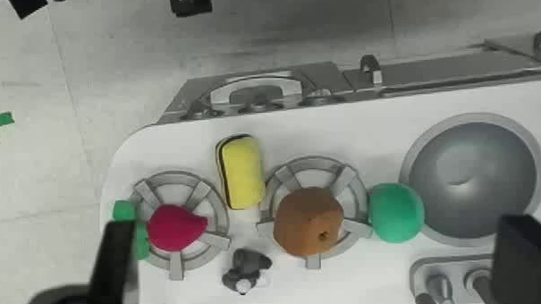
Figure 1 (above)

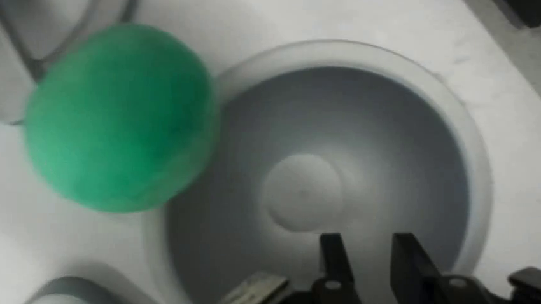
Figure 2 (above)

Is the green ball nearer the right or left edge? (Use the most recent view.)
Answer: left
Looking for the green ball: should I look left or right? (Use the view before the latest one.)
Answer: right
